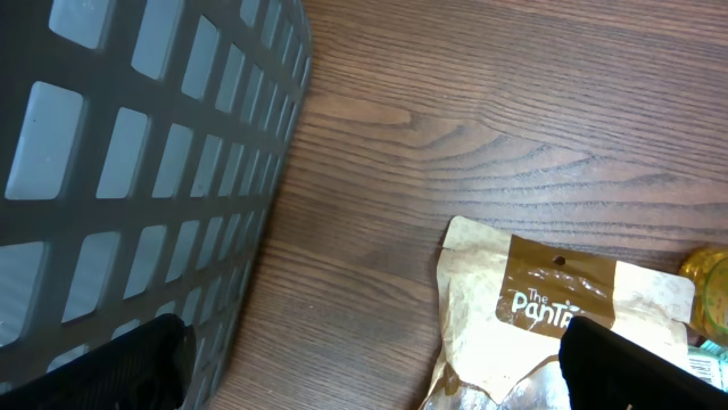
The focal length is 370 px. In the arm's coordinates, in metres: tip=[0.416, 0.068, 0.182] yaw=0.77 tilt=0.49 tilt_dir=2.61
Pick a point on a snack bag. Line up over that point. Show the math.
Snack bag: at (516, 285)
Going straight down, the gripper lands at: (398, 255)
Offset right in the picture: about 0.078 m
Offset up in the picture: about -0.014 m
Picture right, in the arm's axes = (cos(yaw), sin(yaw)) = (cos(0.77), sin(0.77)) = (0.718, 0.696)
Picture up, in the arm's axes = (-sin(yaw), cos(yaw)) = (-0.696, 0.718)
Move = offset right * picture right + offset up * picture up = 0.078 * (0.718, 0.696) + (-0.014) * (-0.696, 0.718) = (0.066, 0.044) m
Goal = tip + move = (0.416, 0.068) + (0.066, 0.044) = (0.482, 0.112) m
Length of the move = sqrt(0.066^2 + 0.044^2) = 0.079 m
Lined up before the move (within 0.02 m)? 0.079 >= 0.02, so no
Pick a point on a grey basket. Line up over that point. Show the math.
Grey basket: at (155, 85)
Going straight down, the gripper lands at: (398, 255)
Offset right in the picture: about -0.067 m
Offset up in the picture: about 0.070 m
Picture right, in the arm's axes = (cos(yaw), sin(yaw)) = (cos(0.77), sin(0.77)) = (0.718, 0.696)
Picture up, in the arm's axes = (-sin(yaw), cos(yaw)) = (-0.696, 0.718)
Move = offset right * picture right + offset up * picture up = -0.067 * (0.718, 0.696) + 0.070 * (-0.696, 0.718) = (-0.097, 0.004) m
Goal = tip + move = (0.416, 0.068) + (-0.097, 0.004) = (0.319, 0.072) m
Length of the move = sqrt((-0.097)^2 + 0.004^2) = 0.097 m
Lined up before the move (within 0.02 m)? 0.097 >= 0.02, so no
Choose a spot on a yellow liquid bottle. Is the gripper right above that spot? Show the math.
Yellow liquid bottle: at (703, 268)
Going straight down, the gripper lands at: (398, 255)
Offset right in the picture: about 0.193 m
Offset up in the picture: about -0.001 m
Picture right, in the arm's axes = (cos(yaw), sin(yaw)) = (cos(0.77), sin(0.77)) = (0.718, 0.696)
Picture up, in the arm's axes = (-sin(yaw), cos(yaw)) = (-0.696, 0.718)
Move = offset right * picture right + offset up * picture up = 0.193 * (0.718, 0.696) + (-0.001) * (-0.696, 0.718) = (0.139, 0.134) m
Goal = tip + move = (0.416, 0.068) + (0.139, 0.134) = (0.555, 0.202) m
Length of the move = sqrt(0.139^2 + 0.134^2) = 0.193 m
Lined up (within 0.02 m)? 0.193 >= 0.02, so no
